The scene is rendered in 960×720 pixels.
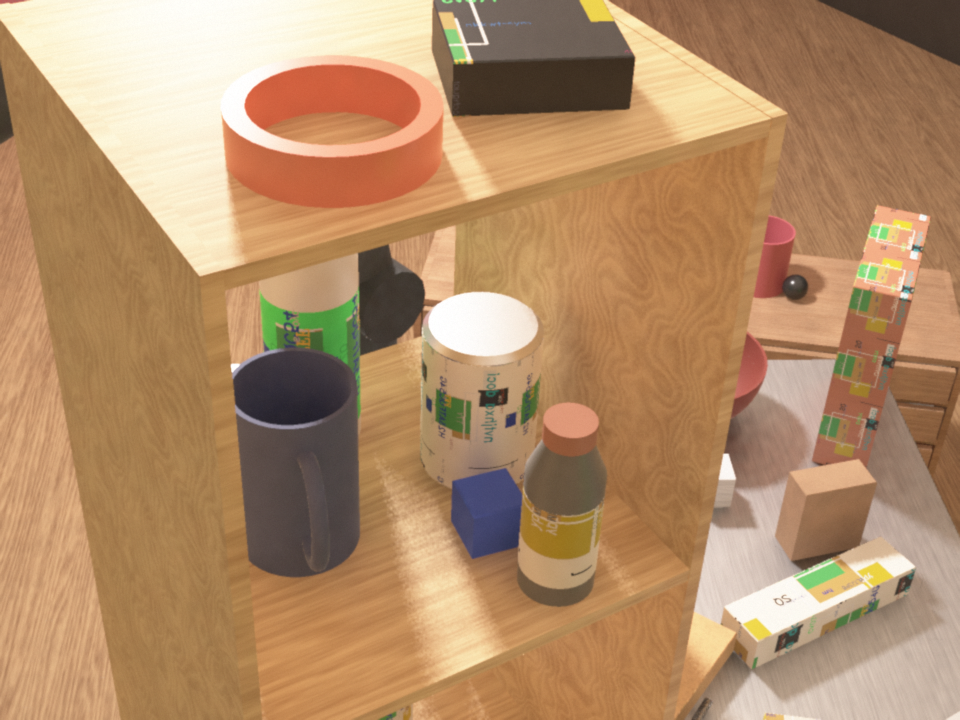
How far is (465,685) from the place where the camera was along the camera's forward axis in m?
1.148

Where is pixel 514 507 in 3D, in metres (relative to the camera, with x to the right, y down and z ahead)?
(0.020, 0.087, 0.830)

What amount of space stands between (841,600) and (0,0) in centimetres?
287.5

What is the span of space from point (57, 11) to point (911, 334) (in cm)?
178.8

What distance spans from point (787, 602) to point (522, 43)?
697 mm

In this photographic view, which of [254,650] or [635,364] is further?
[635,364]

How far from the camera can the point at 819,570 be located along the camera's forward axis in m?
1.232

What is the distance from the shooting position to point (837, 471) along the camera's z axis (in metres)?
1.268

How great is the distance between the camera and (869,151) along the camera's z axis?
142.44 inches

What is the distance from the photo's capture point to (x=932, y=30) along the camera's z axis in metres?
4.085

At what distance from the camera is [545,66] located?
0.641 metres

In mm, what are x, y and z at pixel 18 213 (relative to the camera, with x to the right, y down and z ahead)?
(-1060, -337, 3224)

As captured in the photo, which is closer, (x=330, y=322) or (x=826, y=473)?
(x=330, y=322)

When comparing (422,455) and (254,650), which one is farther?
(422,455)

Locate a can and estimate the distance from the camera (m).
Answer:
(479, 386), 0.831 m

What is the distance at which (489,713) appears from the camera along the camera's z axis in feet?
3.696

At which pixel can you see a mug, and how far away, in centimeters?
(298, 460), 76.7 centimeters

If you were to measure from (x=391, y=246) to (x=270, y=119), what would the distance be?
100.15 inches

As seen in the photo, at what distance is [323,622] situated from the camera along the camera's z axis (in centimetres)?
79.9
